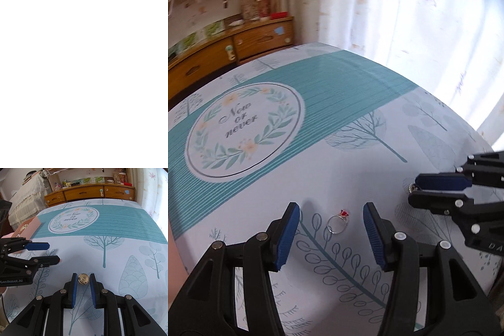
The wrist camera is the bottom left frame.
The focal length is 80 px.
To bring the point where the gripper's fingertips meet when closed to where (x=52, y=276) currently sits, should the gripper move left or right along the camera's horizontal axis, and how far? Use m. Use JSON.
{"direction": "left", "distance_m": 0.064}

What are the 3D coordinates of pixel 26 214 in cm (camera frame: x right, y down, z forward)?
(-106.1, -72.2, 106.5)

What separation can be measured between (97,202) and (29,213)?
1.319 metres

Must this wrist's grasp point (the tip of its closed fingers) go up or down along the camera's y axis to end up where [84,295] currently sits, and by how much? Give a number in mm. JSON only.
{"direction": "down", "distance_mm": 28}

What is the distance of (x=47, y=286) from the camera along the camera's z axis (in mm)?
139

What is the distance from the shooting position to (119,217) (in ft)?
0.791

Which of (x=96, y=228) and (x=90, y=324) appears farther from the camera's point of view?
(x=96, y=228)

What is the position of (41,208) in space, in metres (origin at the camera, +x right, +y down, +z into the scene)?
(-0.669, -0.708, 0.998)

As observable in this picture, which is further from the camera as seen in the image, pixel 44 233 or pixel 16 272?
pixel 44 233

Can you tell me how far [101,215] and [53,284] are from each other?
0.261 metres

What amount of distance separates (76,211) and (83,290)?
1.005 ft

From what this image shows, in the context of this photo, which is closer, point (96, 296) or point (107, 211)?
point (96, 296)

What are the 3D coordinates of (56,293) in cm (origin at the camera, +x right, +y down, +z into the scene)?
(-2.9, 4.3, 7.1)

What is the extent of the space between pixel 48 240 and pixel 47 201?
43.32 inches

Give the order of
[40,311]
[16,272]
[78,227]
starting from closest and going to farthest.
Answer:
[40,311] < [16,272] < [78,227]

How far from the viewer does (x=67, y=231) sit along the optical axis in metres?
0.234

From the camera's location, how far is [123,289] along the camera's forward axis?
111 millimetres

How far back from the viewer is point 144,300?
3.44 inches

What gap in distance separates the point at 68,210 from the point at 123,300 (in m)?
0.400

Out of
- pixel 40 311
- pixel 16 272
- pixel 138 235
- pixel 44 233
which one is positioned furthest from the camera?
pixel 44 233

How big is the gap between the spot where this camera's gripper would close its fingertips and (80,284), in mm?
15

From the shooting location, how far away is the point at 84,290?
12.4 cm

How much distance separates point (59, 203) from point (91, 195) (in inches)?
18.56

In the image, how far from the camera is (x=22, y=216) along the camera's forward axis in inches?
43.96

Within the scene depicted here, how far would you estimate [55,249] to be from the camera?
196 millimetres

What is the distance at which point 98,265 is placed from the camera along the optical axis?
0.148 meters

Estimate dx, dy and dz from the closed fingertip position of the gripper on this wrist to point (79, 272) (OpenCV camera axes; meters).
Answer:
(-0.009, -0.006, 0.020)
